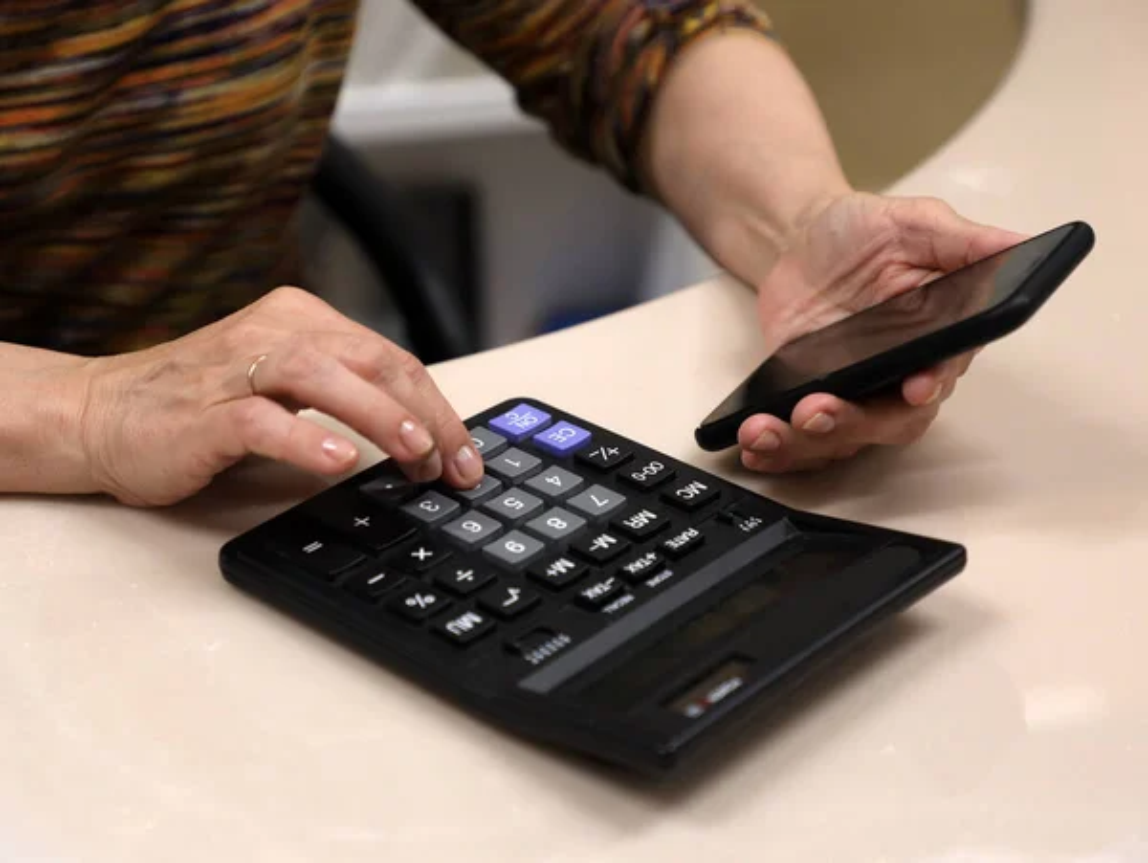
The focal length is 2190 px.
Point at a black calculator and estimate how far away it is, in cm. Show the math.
Location: (588, 588)
Opposite edges: (220, 553), (949, 576)
Size in pixels = √((949 - 220)² + (576 - 553)²) = 729 px
True size ≈ 21.0 cm
Distance from the camera = focal length · true size / size in pixels = 2190 · 21.0 / 729 = 63.1 cm
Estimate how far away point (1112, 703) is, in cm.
60.9
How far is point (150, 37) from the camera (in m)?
0.844
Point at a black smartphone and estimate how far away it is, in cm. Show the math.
Location: (905, 333)
Opposite edges: (695, 433), (1093, 242)
Size in pixels = √((1093 - 695)² + (433 - 242)²) = 441 px
True size ≈ 13.9 cm
Distance from the camera = focal length · true size / size in pixels = 2190 · 13.9 / 441 = 69.0 cm
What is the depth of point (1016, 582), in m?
0.659
